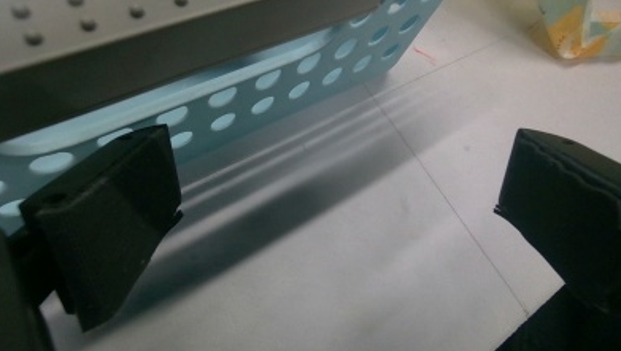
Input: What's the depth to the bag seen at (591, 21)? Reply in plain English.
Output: Relative to the camera, the bag seen at (591, 21) sits at a depth of 18 cm.
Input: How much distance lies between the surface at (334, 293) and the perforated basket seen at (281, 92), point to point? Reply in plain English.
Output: The actual distance between the surface at (334, 293) and the perforated basket seen at (281, 92) is close to 7 cm.
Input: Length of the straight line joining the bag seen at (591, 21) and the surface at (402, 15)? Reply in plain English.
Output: The distance of the bag seen at (591, 21) from the surface at (402, 15) is about 14 cm.
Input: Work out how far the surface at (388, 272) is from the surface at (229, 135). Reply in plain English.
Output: The distance separating the surface at (388, 272) and the surface at (229, 135) is roughly 8 cm.
